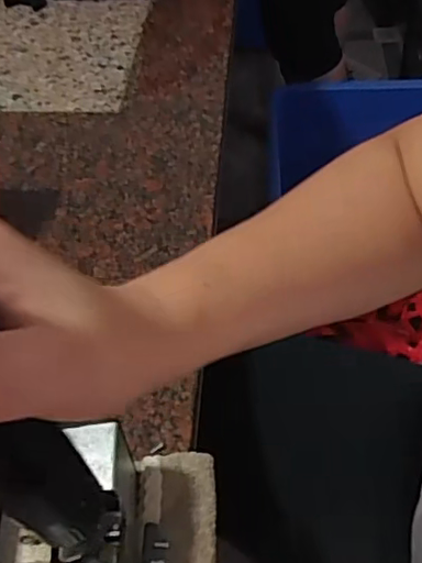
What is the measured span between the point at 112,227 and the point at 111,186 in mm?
55

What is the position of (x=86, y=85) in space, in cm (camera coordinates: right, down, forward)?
(-14.2, -22.3, 70.8)

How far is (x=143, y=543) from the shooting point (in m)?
0.38

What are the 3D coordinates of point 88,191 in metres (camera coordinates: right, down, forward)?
(-0.116, -0.085, 0.598)

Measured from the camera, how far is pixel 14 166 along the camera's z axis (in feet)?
2.04

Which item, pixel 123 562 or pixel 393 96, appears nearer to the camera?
pixel 123 562

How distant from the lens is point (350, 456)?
18.70 inches

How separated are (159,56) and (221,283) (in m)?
0.56

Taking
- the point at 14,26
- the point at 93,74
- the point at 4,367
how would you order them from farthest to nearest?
the point at 14,26 > the point at 93,74 > the point at 4,367

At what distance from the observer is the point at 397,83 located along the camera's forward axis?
3.573 feet

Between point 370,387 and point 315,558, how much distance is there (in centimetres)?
13.6

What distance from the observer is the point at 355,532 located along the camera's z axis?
0.48m

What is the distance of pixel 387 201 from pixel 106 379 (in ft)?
0.62

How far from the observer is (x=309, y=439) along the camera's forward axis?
48.0cm

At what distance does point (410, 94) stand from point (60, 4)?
2.034 feet

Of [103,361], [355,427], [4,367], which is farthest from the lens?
[355,427]

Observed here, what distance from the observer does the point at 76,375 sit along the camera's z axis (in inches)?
7.22

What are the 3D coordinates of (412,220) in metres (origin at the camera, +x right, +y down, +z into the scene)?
(0.104, -0.032, 0.320)

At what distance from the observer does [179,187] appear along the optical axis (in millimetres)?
594

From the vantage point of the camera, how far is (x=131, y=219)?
57.1 cm

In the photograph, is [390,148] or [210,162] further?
[210,162]

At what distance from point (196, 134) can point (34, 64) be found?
24.2 cm
